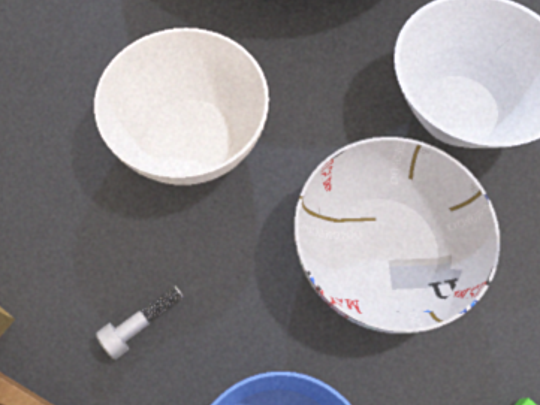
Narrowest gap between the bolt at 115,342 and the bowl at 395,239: 2.3 inches
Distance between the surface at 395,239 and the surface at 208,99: 5.0 inches
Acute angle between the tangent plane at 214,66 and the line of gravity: 24 degrees
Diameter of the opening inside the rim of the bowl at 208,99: 3.1 inches
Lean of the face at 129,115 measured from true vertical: 29 degrees
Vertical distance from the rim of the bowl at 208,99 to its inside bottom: 1.5 inches
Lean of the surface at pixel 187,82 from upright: 33 degrees
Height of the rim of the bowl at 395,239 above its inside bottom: 1.3 inches
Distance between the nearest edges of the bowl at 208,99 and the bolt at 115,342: 1.9 inches
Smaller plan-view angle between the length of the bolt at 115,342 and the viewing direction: 49 degrees
